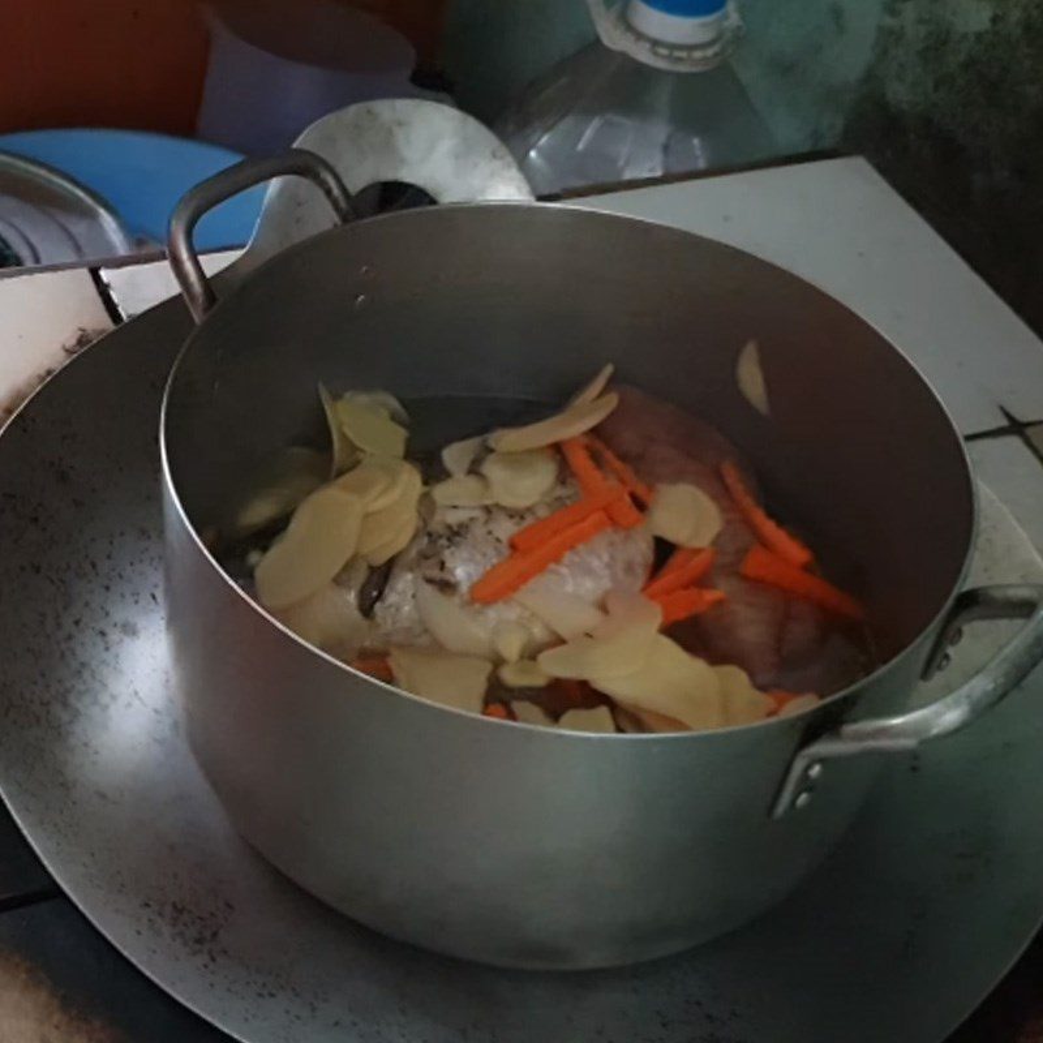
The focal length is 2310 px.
Operator: What's the range from the camera to the orange carrot at pixel (533, 561)?
A. 826mm
B. 558mm
Robot: A.
Operator: What's the distance from my viewpoint to the pale yellow slice at pixel (310, 548)?
A. 2420mm
B. 468mm
C. 1399mm
D. 809mm
Robot: D.
Operator: Of the spot at (56, 326) and the pot rim at pixel (537, 728), which is a longer way from the camera?
A. the spot at (56, 326)
B. the pot rim at pixel (537, 728)
Robot: A.
Operator: Which of these two is further from the camera: the spot at (147, 730), the spot at (463, 739)?
A. the spot at (147, 730)
B. the spot at (463, 739)
Robot: A.
Operator: Is the spot at (626, 526) more distant from the camera than 2000mm?
A. No
B. Yes
Robot: A.
